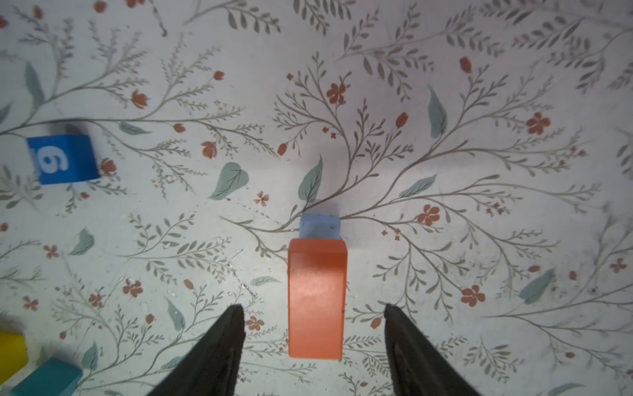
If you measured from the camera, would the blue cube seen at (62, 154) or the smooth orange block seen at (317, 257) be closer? the smooth orange block
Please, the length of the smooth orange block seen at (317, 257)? ~0.061 metres
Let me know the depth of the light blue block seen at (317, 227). ~0.153 metres
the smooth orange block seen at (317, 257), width ~0.028 metres
